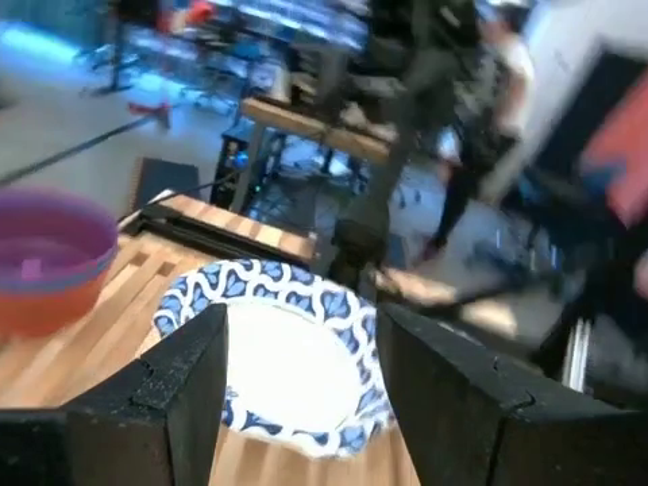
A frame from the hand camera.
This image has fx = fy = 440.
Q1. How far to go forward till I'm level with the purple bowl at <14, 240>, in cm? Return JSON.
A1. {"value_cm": 22.3}

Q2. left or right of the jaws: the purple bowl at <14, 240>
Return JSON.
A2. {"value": "left"}

